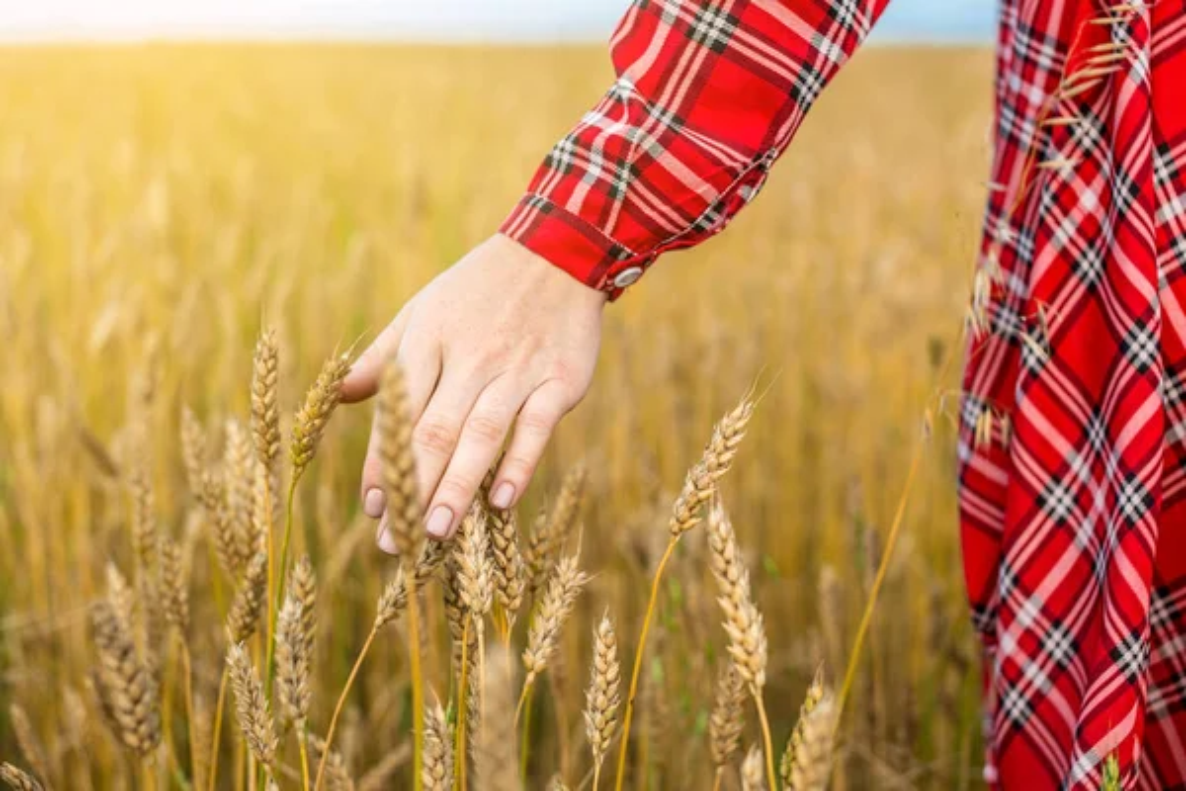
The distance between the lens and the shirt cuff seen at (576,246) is 1.016 metres.
